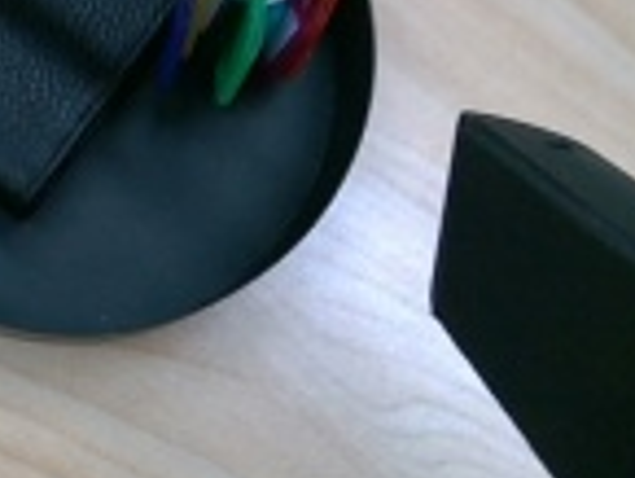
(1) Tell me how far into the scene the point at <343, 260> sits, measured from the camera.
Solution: About 26.8 cm
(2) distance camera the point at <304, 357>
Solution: About 26.0 cm
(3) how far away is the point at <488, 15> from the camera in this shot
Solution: About 29.7 cm
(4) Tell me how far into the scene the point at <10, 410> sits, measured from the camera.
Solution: About 23.4 cm
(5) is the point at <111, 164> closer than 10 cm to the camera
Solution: No
